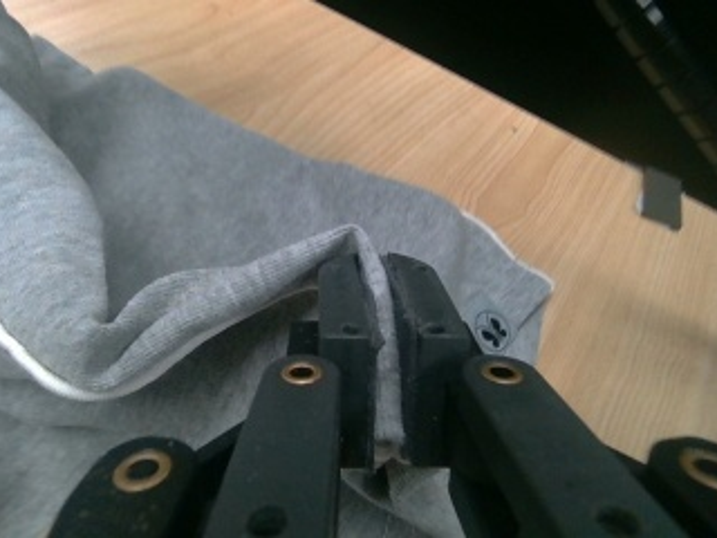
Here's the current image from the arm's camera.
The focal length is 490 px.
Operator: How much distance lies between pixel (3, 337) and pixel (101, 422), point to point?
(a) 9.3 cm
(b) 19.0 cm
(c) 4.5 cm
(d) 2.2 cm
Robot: (c) 4.5 cm
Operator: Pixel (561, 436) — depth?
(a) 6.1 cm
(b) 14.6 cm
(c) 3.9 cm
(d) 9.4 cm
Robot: (a) 6.1 cm
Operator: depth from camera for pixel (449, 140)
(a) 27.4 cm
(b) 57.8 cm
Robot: (a) 27.4 cm
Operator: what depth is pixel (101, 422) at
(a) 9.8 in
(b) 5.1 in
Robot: (b) 5.1 in
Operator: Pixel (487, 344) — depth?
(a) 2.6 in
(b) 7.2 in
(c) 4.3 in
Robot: (b) 7.2 in
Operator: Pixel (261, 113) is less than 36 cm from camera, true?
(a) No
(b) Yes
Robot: (b) Yes
